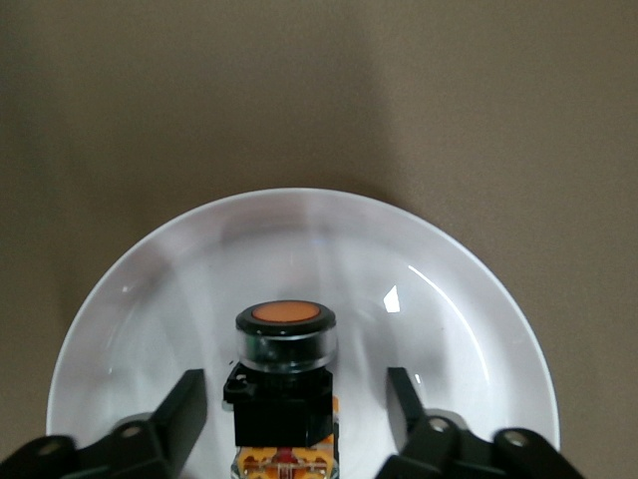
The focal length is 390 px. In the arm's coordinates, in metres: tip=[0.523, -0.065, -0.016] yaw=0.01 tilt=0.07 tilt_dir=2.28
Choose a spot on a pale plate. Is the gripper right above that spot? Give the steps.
Pale plate: at (420, 306)
Where the gripper would land: (296, 381)
Gap right in the picture ≈ 0.049 m
Gap up in the picture ≈ 0.035 m
Picture right, in the arm's axes = (cos(yaw), sin(yaw)) = (cos(0.01), sin(0.01)) = (1.000, 0.010)
Picture up, in the arm's axes = (-sin(yaw), cos(yaw)) = (-0.010, 1.000)
Move = gap right · picture right + gap up · picture up = 0.049 · (1.000, 0.010) + 0.035 · (-0.010, 1.000) = (0.049, 0.035) m
New position = tip + move = (0.523, -0.065) + (0.049, 0.035) = (0.572, -0.030) m
Distance to move = √(0.049² + 0.035²) = 0.060 m
Lined up (within 0.02 m)? 0.060 ≥ 0.02, so no
